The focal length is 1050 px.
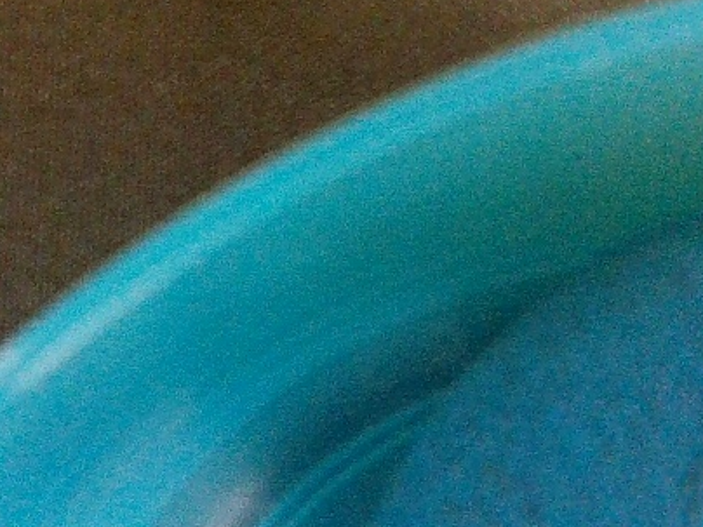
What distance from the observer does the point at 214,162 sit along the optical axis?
8.8 centimetres

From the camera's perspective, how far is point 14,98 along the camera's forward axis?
0.09 metres

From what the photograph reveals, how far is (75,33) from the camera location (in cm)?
8.7

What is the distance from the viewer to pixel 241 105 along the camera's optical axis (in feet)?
0.29

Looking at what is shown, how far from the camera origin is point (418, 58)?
0.09 metres

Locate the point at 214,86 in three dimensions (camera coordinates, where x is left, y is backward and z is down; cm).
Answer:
(1.1, -8.7, -1.5)

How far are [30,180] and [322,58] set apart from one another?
0.03m

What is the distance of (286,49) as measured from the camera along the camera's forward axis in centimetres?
8.8

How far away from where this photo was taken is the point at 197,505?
8.1 centimetres

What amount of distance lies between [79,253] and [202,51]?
0.065 ft

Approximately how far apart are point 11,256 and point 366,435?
3.3 centimetres

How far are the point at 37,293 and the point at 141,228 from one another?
1.0 cm

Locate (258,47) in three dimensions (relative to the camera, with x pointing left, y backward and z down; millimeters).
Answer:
(8, -88, -18)

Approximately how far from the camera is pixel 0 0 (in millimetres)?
86

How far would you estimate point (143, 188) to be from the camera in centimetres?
8.7

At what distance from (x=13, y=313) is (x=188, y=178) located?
0.061ft

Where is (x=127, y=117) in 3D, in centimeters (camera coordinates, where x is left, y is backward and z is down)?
(1.9, -8.7, -1.2)
